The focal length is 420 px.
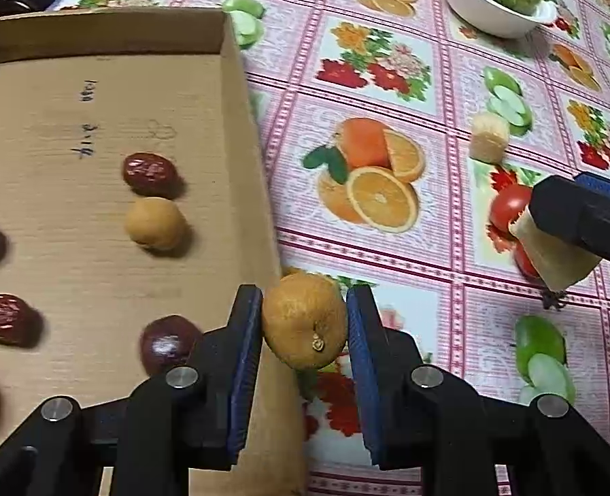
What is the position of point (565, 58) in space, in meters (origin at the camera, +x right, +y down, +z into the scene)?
(0.318, -0.216, 0.396)

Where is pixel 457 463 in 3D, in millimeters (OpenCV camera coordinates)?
(25, 37, 62)

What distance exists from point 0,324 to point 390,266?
0.660ft

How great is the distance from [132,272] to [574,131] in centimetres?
38.4

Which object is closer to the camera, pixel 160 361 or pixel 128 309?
pixel 160 361

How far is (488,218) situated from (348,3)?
24.9 centimetres

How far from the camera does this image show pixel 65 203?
7.93 inches

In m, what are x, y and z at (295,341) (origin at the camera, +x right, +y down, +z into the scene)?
(-0.003, 0.026, 0.112)

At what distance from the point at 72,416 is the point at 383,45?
0.351 meters

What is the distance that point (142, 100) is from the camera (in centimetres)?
24.9

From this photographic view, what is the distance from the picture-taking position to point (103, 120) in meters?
0.233

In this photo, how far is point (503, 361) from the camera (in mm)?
212

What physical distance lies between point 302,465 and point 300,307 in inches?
2.77

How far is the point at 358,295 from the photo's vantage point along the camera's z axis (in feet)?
0.385

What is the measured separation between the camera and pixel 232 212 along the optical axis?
8.85 inches

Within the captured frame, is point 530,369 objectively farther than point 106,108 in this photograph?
No

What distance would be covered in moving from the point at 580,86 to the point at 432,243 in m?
0.313

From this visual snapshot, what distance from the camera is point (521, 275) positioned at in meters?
0.242

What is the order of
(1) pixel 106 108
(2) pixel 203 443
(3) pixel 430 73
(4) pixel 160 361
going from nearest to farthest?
(2) pixel 203 443 < (4) pixel 160 361 < (1) pixel 106 108 < (3) pixel 430 73

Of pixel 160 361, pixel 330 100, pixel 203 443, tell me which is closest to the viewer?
pixel 203 443

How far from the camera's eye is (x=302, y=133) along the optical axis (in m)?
0.266

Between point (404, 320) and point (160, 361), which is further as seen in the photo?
point (404, 320)

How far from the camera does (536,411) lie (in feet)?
0.231
